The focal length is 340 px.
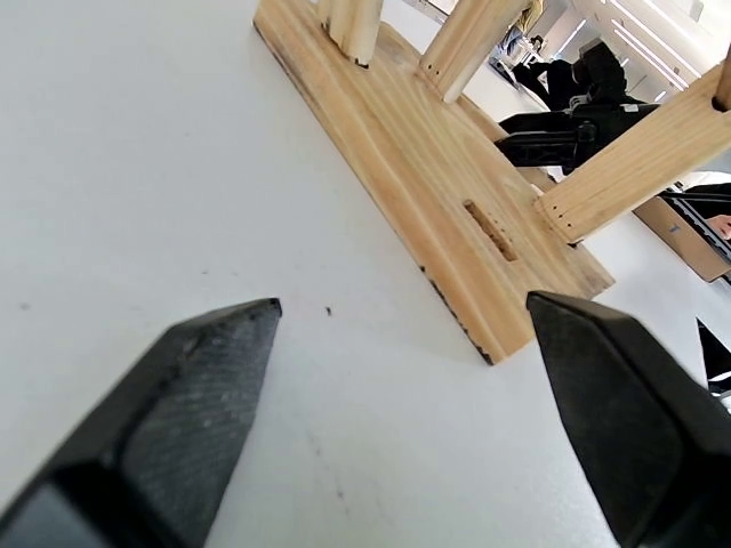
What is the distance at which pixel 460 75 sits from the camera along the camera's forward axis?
0.899ft

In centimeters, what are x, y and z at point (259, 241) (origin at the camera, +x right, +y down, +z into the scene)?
(-4.3, -1.8, 12.3)

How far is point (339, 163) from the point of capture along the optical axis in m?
0.18

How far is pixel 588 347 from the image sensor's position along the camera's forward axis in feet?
0.23

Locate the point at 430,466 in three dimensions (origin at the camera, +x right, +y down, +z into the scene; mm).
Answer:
(15, 53, 106)

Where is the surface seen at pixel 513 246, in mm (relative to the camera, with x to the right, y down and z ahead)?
(74, -26, 193)

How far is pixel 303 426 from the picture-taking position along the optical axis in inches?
3.67

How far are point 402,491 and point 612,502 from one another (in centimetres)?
5.3

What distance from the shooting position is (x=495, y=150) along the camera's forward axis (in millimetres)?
279

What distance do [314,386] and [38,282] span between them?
0.239 ft

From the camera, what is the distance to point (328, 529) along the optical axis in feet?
0.27

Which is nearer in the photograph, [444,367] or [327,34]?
[444,367]

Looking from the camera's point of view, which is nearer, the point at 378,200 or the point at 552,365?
the point at 552,365

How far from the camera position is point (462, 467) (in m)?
0.11

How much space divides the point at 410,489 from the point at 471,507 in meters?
0.02

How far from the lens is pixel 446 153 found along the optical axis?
0.714ft

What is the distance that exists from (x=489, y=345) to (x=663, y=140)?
18.4 centimetres

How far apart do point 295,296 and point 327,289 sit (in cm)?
1.3

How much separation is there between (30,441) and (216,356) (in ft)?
0.14

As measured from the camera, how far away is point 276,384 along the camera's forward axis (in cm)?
9.6

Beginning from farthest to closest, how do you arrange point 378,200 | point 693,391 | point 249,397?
point 378,200 → point 249,397 → point 693,391

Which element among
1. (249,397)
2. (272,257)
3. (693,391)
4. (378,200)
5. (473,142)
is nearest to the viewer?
(693,391)

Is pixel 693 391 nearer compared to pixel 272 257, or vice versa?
pixel 693 391
